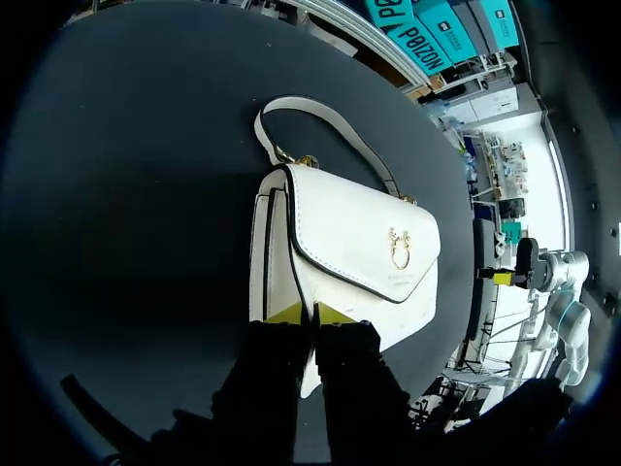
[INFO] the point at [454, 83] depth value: 1904 millimetres
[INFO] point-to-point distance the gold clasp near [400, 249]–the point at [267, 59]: 229 millimetres
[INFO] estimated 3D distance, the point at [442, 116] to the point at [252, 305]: 3648 millimetres
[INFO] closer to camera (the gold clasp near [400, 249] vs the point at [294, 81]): the gold clasp near [400, 249]
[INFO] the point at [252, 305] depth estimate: 129 millimetres
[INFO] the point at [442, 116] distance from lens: 2393 millimetres
